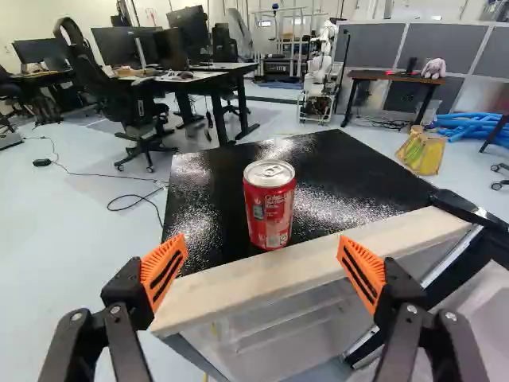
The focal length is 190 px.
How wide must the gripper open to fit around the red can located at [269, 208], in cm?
The red can located at [269, 208]: about 5.3 centimeters.
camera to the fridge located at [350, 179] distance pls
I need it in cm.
I'd say 36.5 centimeters.
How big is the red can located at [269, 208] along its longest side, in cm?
I'd say 11.3 centimeters.
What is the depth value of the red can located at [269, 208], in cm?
Roughly 19.8 centimeters.
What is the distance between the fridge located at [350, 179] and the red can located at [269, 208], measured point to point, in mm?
The distance is about 237 millimeters.
